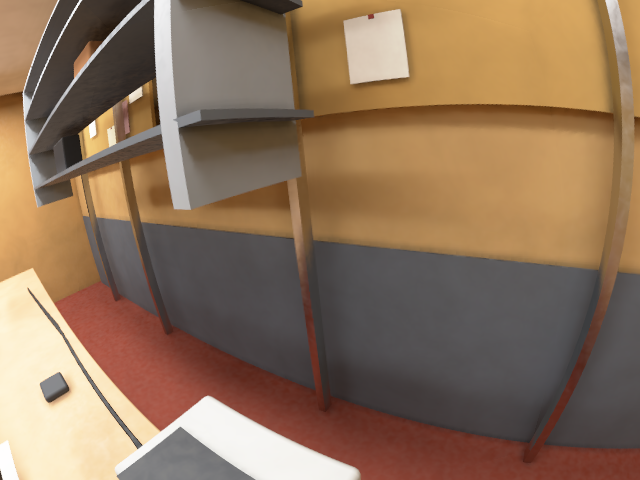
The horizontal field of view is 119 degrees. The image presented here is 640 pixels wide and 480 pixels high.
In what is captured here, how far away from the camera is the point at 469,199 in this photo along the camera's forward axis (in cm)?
111.8

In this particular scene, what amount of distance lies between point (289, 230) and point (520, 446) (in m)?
1.832

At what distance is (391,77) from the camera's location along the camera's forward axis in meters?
1.022

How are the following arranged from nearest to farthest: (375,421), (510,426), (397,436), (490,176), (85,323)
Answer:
(490,176)
(510,426)
(397,436)
(375,421)
(85,323)

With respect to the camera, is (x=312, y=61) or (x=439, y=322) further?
(x=439, y=322)

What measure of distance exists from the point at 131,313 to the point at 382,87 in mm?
3513

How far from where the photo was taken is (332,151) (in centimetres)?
136.8

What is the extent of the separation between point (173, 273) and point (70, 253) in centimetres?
280.3

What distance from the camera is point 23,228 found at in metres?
2.942

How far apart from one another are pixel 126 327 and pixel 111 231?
1141 millimetres

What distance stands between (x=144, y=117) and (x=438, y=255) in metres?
2.201

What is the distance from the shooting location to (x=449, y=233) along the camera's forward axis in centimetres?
120.7

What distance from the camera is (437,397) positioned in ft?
4.760

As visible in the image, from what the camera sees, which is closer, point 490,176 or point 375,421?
point 490,176

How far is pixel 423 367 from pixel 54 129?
2454mm

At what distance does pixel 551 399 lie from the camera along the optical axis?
1.092m

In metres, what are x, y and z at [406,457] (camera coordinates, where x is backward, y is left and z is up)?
(-1.352, -0.472, -1.186)

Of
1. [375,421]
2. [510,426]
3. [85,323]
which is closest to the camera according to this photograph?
[510,426]

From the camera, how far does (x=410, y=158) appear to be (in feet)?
3.917

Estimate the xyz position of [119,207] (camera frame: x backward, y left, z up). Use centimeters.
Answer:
(-281.9, 214.5, 34.8)

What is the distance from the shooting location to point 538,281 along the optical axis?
3.346 ft

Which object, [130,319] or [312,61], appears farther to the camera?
[130,319]

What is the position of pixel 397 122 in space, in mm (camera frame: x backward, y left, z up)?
(-1170, -315, 478)
